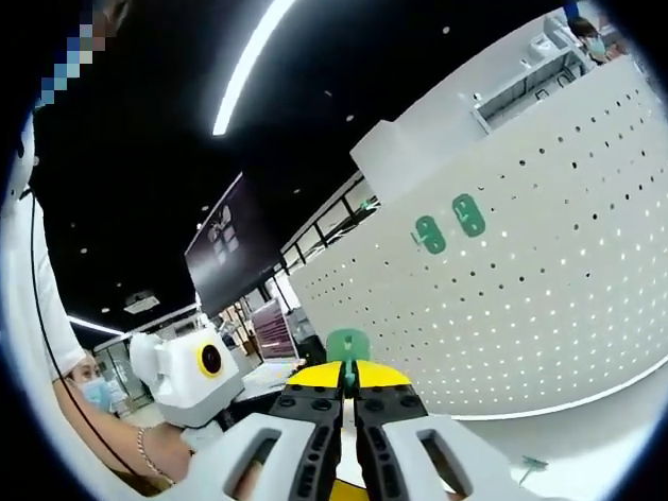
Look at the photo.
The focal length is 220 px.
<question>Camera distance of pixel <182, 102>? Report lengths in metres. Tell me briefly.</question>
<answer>Depth: 1.32 m.</answer>
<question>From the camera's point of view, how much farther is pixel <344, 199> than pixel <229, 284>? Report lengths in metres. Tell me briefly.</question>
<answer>Pixel <344, 199> sits 3.29 m further back.</answer>
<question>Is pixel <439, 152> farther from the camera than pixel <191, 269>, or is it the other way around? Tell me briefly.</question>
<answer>Pixel <439, 152> is more distant.</answer>
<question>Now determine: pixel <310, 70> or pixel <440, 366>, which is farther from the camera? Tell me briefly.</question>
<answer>Pixel <310, 70> lies farther out.</answer>
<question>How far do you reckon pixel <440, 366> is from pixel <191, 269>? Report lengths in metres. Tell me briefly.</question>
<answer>Close to 1.06 m.</answer>
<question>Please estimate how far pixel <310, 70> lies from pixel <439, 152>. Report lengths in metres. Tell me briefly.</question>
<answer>I'd say 1.72 m.</answer>
